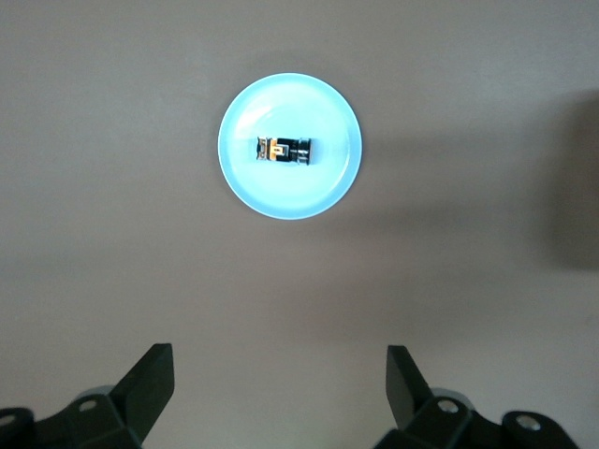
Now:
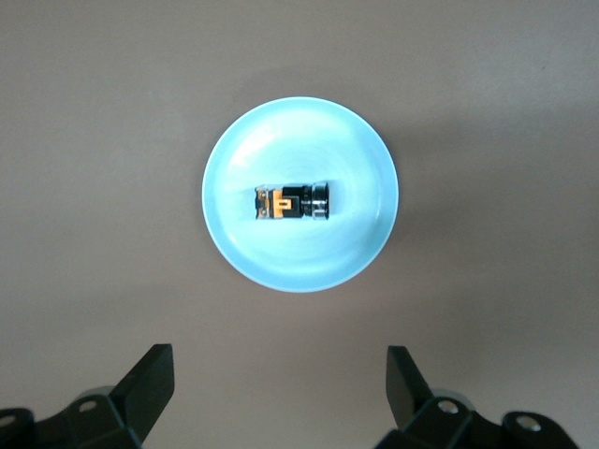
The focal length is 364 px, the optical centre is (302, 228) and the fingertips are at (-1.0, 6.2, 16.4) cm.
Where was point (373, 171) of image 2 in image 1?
[345, 135]
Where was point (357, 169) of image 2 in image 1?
[333, 133]
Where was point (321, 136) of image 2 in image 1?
[309, 105]
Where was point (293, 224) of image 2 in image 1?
[283, 166]
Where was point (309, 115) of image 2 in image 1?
[302, 88]
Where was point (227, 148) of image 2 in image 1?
[239, 106]
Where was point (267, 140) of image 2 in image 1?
[269, 104]
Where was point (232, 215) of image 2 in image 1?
[238, 157]
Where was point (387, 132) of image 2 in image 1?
[357, 106]
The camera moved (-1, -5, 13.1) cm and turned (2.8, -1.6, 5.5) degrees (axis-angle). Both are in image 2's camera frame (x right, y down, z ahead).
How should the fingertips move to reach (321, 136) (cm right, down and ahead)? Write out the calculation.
Match in image 1: (309, 105)
Lens distortion: small
Without the rotation = (309, 105) rotated by (-2.8, 1.6, -5.5) degrees = (308, 124)
Parallax in x = 308 - 321 = -13 px
Pixels from centre = 308 - 302 = 6 px
Depth = (focal length × move right - pixels from centre × move ahead) / parallax = (364 × (-1) - 6 × 13.1) / (-13) = (-364 - 78.6) / (-13) = -442.6 / (-13) = 34.0 cm
Right of the camera = (x - centre x) × depth / focal length = (321 - 302) × 34.0 / 364 = 1.8 cm
Down from the camera = (y - centre y) × depth / focal length = (136 - 228) × 34.0 / 364 = -8.6 cm
From the fingertips = (right, down, depth) - fingertips = (1.8, -8.6, 34.0) - (-1.0, 6.2, 16.4) = (2.8, -14.8, 17.6) cm
Between the fingers? no
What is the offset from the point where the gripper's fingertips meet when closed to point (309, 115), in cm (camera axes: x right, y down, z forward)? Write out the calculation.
Match in image 1: (302, 88)
Lens distortion: small
Without the rotation = (302, 88) rotated by (-2.8, 1.6, -5.5) degrees = (300, 108)
Parallax in x = 300 - 309 = -9 px, too small to triangulate
Estimated depth ≈ 33.5 cm
Right of the camera = (x - centre x) × depth / focal length = (309 - 302) × 33.5 / 364 = 0.6 cm
Down from the camera = (y - centre y) × depth / focal length = (115 - 228) × 33.5 / 364 = -10.4 cm
From the fingertips = (right, down, depth) - fingertips = (0.6, -10.4, 33.5) - (-1.0, 6.2, 16.4) = (1.6, -16.6, 17.1) cm
Between the fingers? no
